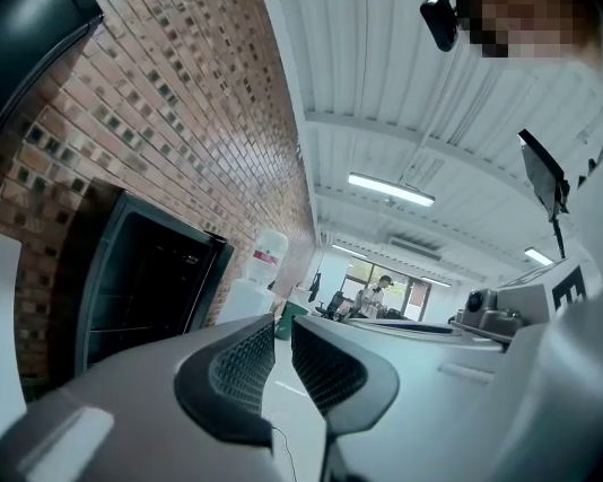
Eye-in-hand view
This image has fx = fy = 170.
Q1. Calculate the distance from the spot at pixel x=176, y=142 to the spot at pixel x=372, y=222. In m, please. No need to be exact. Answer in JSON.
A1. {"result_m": 3.85}

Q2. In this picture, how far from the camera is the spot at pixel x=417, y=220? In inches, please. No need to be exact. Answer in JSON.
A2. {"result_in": 114}

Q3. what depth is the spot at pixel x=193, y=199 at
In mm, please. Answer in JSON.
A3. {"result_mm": 764}

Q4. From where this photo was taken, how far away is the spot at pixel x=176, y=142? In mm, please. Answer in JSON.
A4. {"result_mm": 557}

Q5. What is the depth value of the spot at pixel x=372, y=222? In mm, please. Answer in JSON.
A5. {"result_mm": 3759}

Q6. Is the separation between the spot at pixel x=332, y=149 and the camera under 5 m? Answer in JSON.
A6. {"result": true}

